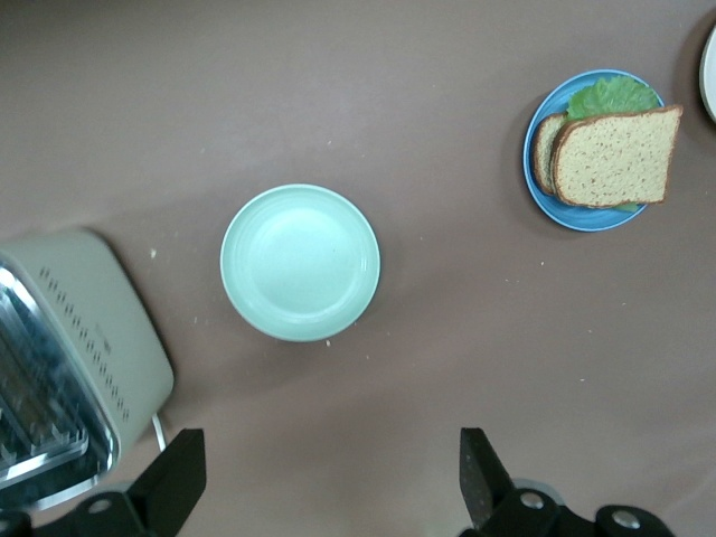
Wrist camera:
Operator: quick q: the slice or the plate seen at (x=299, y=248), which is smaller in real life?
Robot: slice
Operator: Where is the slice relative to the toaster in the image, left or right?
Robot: right
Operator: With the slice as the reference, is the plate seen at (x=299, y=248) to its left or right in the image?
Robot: left
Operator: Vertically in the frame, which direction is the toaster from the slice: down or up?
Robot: down
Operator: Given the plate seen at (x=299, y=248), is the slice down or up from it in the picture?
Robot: up
